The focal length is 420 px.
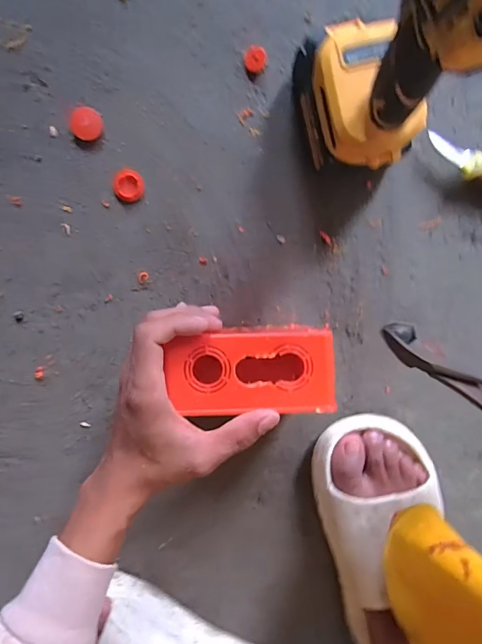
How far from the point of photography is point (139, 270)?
40.2 cm

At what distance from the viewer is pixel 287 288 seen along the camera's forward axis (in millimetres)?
408

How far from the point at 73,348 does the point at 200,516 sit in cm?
21.6

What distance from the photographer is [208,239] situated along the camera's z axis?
397mm

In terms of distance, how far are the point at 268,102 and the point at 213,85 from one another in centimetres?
5.2

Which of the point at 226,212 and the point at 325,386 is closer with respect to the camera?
the point at 325,386

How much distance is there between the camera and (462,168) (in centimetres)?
38.1

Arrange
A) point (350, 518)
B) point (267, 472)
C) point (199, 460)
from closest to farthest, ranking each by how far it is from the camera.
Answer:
1. point (199, 460)
2. point (350, 518)
3. point (267, 472)

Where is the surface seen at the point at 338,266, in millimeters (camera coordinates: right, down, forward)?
(93, -53, 405)

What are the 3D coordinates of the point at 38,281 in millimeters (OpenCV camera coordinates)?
(-190, -38, 396)

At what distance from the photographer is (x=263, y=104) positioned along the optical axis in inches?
15.12

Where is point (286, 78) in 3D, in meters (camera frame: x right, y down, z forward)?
(0.042, -0.221, 0.382)

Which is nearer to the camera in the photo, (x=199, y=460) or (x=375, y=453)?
(x=199, y=460)

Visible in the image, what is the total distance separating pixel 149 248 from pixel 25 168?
0.424 ft

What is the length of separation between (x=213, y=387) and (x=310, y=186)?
216 millimetres

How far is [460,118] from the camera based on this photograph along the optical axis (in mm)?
391

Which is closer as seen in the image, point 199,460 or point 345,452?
point 199,460

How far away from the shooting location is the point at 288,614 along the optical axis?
45.7cm

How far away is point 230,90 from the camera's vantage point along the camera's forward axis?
1.248 ft

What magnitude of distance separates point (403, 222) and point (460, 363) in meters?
0.151

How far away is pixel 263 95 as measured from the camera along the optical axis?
38.4cm

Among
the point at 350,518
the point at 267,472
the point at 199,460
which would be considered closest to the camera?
the point at 199,460

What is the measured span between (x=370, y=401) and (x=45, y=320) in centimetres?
32.7
